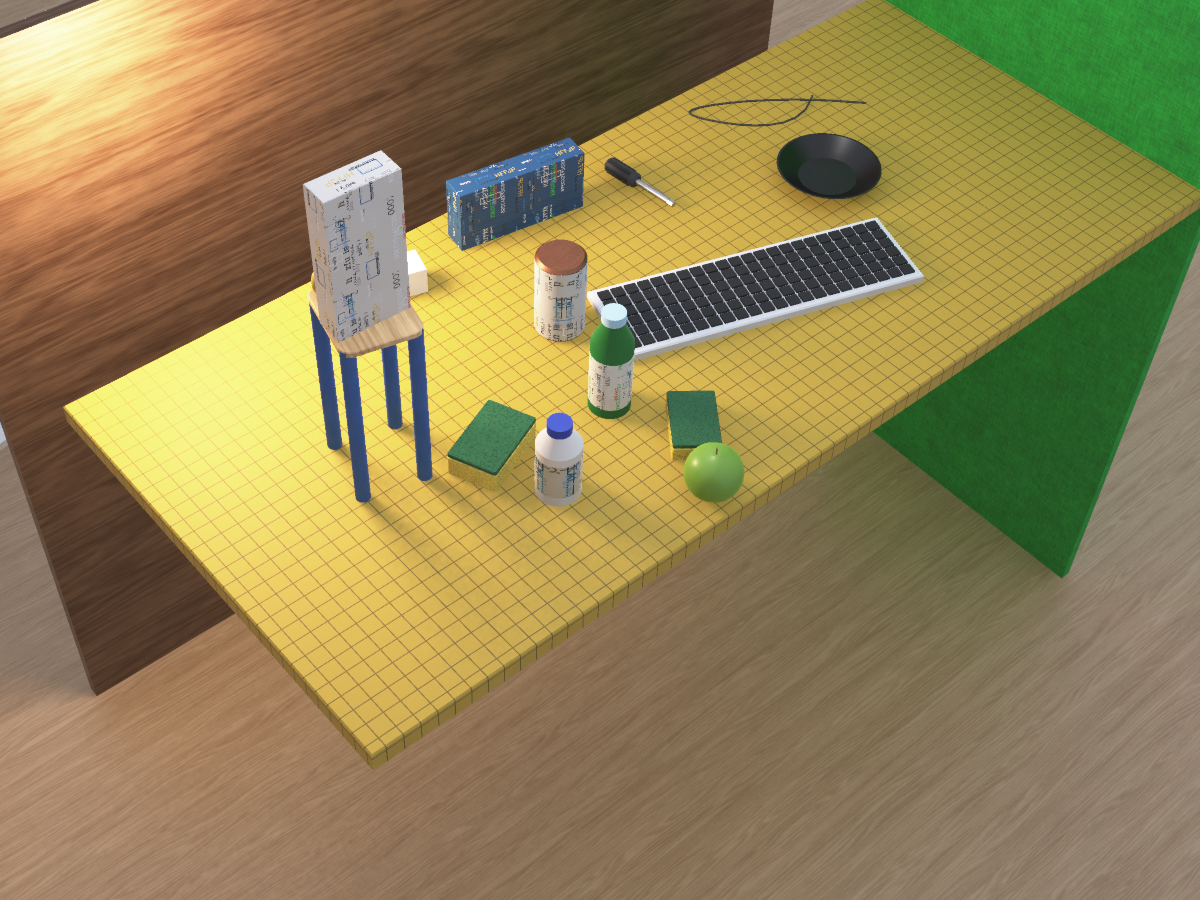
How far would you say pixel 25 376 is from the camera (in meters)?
2.28

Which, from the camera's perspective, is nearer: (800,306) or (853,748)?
(800,306)

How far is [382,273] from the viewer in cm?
175.7

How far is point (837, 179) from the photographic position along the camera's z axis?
237.8 cm

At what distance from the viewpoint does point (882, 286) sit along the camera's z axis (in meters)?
2.22

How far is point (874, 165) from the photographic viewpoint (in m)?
2.38

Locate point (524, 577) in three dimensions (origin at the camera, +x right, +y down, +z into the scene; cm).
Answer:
(-8.5, 14.4, 188.7)

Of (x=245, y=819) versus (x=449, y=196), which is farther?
(x=245, y=819)

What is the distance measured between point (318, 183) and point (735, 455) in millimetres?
587

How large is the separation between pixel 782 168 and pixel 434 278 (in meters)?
0.53

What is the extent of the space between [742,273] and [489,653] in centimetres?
68.2

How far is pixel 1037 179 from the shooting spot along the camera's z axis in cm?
240.0

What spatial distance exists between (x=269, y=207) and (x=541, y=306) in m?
0.53

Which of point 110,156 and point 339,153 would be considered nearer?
point 110,156

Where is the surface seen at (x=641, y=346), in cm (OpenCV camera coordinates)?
(5.3, -13.1, 212.3)

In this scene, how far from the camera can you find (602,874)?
8.599 feet

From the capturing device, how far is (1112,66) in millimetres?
2412
